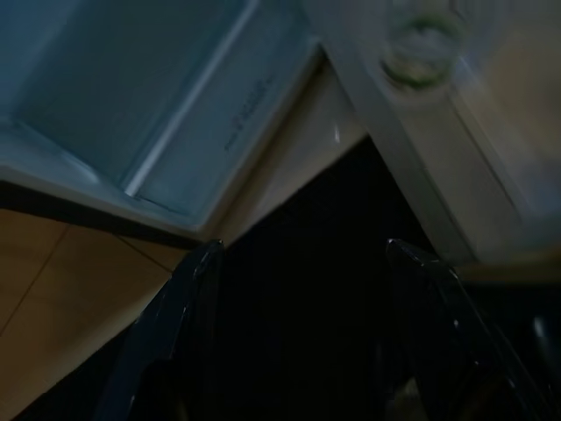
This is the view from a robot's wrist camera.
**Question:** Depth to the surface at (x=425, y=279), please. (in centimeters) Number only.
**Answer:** 8.3

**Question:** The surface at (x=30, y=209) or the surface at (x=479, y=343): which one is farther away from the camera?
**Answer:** surface at (x=30, y=209)

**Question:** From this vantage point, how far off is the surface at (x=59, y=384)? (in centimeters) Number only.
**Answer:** 70.1

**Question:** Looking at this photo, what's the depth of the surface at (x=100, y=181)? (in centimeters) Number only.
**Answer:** 40.6

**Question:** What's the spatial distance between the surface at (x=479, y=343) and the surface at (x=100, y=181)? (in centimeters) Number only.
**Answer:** 42.6

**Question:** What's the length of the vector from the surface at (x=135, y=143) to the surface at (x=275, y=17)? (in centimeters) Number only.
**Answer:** 27.7

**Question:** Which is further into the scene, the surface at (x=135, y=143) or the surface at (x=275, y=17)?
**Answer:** surface at (x=275, y=17)

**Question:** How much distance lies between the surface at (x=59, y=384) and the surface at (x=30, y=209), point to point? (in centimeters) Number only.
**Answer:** 58.5

